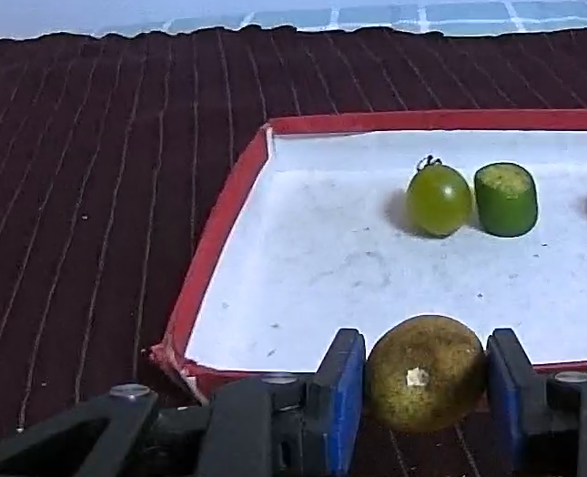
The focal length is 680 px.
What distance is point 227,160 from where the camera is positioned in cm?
42.4

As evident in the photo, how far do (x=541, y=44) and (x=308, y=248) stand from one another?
32.5cm

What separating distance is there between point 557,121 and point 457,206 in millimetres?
95

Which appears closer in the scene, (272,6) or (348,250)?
(348,250)

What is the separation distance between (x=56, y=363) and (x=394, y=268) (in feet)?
0.54

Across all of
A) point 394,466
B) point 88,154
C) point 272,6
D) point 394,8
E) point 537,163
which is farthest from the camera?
point 272,6

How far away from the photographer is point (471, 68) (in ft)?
1.65

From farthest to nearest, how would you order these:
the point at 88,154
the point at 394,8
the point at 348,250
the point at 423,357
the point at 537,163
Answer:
the point at 394,8
the point at 88,154
the point at 537,163
the point at 348,250
the point at 423,357

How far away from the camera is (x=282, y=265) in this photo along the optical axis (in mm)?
329

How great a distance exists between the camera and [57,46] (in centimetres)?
65.8

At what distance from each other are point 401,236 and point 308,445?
24.1 cm

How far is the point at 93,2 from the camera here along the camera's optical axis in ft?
3.30

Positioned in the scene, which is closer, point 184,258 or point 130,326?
point 130,326

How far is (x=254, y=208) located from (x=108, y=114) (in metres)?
0.21

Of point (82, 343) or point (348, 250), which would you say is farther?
point (348, 250)

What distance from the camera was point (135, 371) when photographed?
0.930 ft

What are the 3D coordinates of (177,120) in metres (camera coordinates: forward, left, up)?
(0.479, 0.085, 0.082)

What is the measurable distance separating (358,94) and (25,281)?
270 mm

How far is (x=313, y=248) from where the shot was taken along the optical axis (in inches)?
13.35

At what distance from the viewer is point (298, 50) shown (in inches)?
22.44

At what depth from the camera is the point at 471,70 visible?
1.640ft

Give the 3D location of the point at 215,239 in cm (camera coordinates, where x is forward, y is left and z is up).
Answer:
(30.6, 3.5, -0.1)

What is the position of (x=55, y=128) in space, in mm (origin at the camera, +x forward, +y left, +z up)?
(495, 185, 79)
